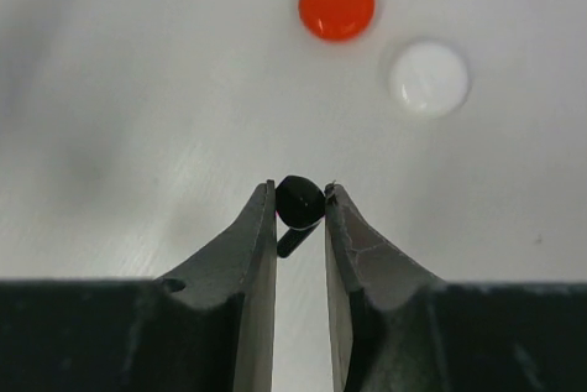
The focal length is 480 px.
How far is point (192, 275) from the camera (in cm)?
8.0
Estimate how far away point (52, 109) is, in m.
0.323
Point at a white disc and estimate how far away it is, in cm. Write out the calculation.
Pixel: (428, 74)
Endpoints: (389, 77), (468, 77)
Size in pixels = 468 - 389 = 79 px
True size ≈ 4.8 cm
Distance from the camera = focal length * true size / size in pixels = 480 * 4.8 / 79 = 29.2 cm
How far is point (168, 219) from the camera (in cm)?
31.3
